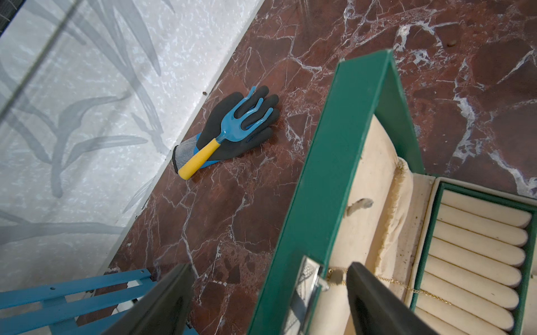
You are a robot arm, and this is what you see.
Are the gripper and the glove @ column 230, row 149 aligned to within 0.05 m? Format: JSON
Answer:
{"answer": false}
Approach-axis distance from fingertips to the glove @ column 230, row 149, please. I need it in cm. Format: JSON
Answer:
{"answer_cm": 27.3}
